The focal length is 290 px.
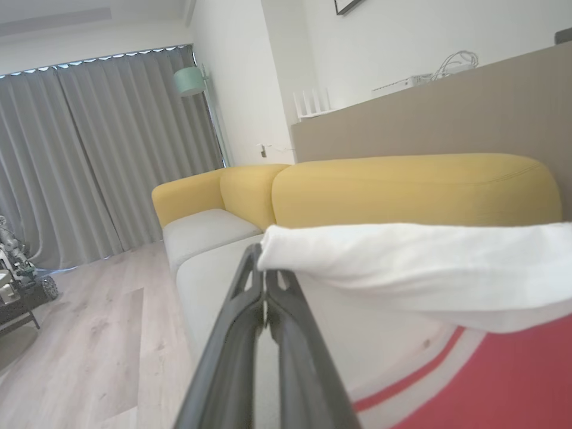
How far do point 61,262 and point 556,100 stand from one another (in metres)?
3.914

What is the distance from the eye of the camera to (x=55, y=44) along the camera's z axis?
2.716 m

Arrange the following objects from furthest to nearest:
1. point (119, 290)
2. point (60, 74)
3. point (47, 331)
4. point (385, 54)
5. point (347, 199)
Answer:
point (60, 74) → point (119, 290) → point (47, 331) → point (385, 54) → point (347, 199)

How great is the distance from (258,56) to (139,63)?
6.544 ft

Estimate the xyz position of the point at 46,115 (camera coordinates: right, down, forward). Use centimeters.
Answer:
(-245.5, -102.1, 276.9)

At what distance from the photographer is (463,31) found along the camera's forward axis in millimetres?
1099

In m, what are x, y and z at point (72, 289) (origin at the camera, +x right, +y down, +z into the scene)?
(-1.878, 0.656, 2.359)

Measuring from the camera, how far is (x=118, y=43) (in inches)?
117.31

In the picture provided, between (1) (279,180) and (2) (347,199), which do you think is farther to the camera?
(1) (279,180)

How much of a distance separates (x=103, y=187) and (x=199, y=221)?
5.376 ft

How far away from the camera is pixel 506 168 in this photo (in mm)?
648

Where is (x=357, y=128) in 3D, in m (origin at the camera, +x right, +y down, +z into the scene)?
(0.305, -0.367, 1.293)

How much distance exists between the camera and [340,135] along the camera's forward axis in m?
1.410

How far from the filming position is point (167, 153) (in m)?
3.333

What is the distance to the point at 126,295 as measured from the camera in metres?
2.012

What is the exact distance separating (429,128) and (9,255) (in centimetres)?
283.8

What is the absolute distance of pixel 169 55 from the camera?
3269mm

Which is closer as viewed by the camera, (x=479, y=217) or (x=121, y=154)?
(x=479, y=217)

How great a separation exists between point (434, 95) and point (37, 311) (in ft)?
9.325

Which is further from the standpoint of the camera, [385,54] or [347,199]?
[385,54]

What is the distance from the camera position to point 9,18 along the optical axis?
7.660ft

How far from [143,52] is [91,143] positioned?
3.815 feet

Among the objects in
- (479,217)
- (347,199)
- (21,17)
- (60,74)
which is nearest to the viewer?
(479,217)
